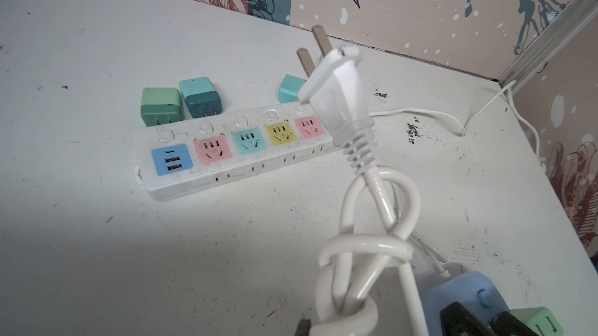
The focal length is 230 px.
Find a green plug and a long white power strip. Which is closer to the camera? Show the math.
Green plug: pixel (160, 99), depth ≈ 28.5 cm
Long white power strip: pixel (195, 155), depth ≈ 25.8 cm
Comparison: 25.8 < 28.5
Answer: long white power strip
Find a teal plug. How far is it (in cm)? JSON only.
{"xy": [291, 85], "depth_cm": 35.3}
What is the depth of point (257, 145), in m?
0.28
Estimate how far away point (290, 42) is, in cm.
44.7
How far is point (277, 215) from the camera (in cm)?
28.2
